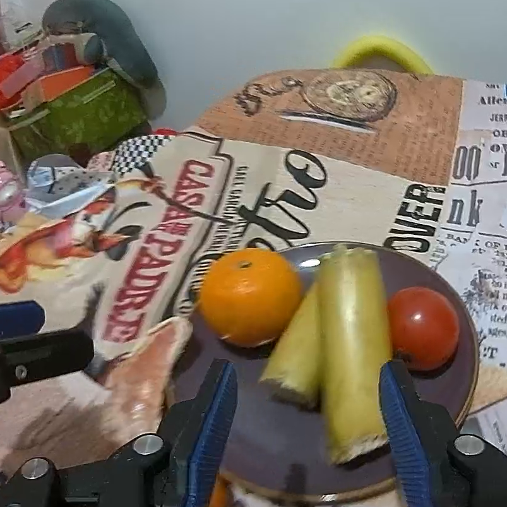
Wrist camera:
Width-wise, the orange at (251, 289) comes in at 6.2cm.
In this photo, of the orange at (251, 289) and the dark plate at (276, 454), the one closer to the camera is the dark plate.
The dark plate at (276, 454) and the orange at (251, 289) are 9.8cm apart.
